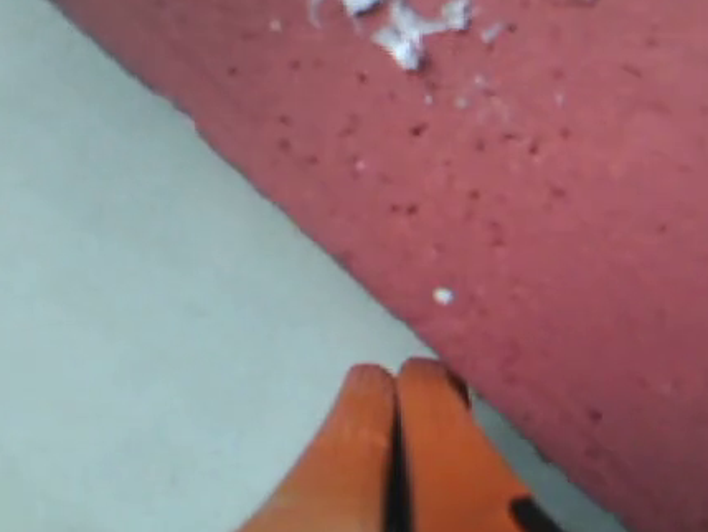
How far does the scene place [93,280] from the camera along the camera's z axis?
15.9 cm

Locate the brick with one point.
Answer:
(621, 142)

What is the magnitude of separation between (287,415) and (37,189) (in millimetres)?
64

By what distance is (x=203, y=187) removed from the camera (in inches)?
6.13

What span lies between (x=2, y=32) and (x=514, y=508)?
12.5 cm

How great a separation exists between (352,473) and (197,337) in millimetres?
81

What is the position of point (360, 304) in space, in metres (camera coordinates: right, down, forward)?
(0.001, 0.008, 0.160)

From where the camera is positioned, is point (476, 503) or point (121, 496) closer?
point (476, 503)

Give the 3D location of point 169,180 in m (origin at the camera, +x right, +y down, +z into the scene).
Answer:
(-0.035, -0.016, 0.156)

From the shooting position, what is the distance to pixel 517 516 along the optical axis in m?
0.079

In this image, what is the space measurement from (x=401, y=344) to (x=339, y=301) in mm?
15

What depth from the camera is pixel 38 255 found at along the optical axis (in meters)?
0.158

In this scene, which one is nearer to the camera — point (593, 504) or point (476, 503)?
point (476, 503)

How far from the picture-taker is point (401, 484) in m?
0.096

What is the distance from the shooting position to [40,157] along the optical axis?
0.509 ft

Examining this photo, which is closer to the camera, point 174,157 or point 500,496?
point 500,496

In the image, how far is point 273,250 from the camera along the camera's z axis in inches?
6.20

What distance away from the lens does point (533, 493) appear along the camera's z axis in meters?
0.166
